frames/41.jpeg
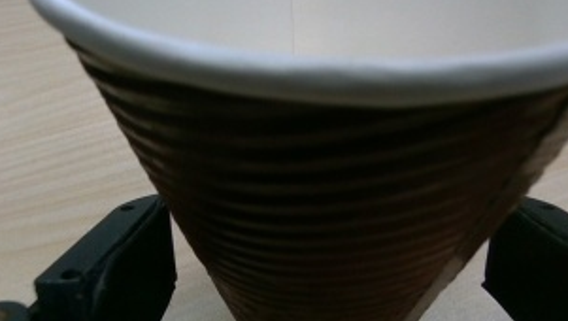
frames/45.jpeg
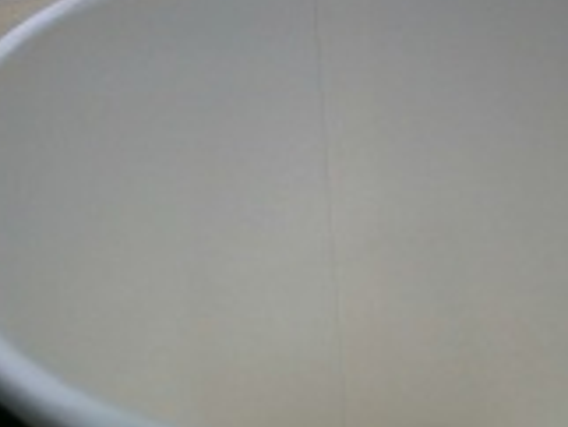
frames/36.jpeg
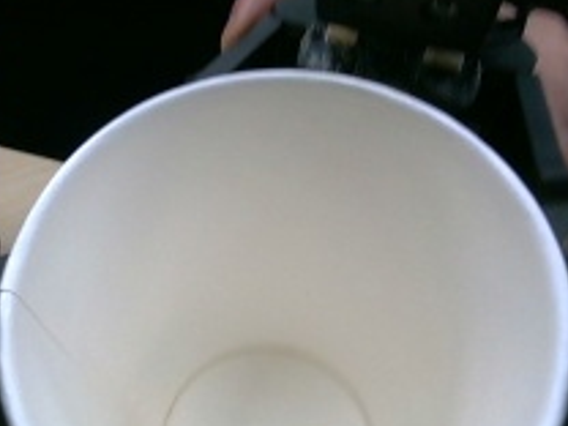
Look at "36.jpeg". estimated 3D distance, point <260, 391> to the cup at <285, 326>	1.6 cm
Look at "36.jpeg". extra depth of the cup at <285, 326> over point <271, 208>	2.2 cm
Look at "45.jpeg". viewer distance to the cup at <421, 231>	12.5 cm
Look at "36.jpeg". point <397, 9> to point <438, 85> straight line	2.3 cm
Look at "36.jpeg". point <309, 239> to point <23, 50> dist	88.7 cm
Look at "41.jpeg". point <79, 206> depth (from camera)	16.7 cm
